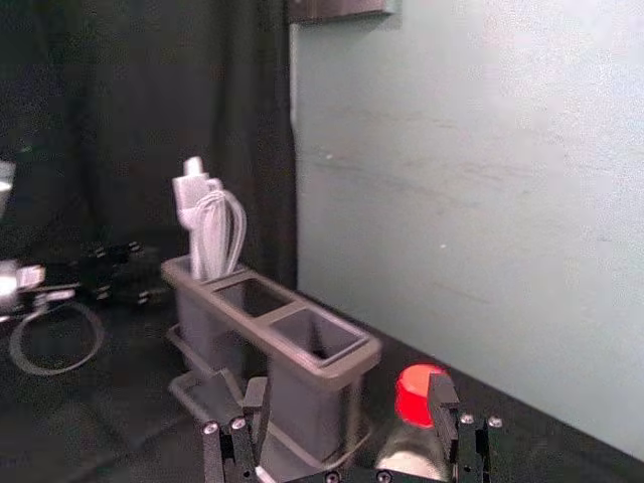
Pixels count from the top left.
In this picture, how far from the camera is the red cap located at (x=415, y=393)? 22.9 centimeters
The surface at (x=267, y=29) further away than the surface at (x=548, y=73)? yes
Please compute the straight-line distance between the surface at (x=515, y=243) and the red cap located at (x=415, y=393). 57.5 centimeters
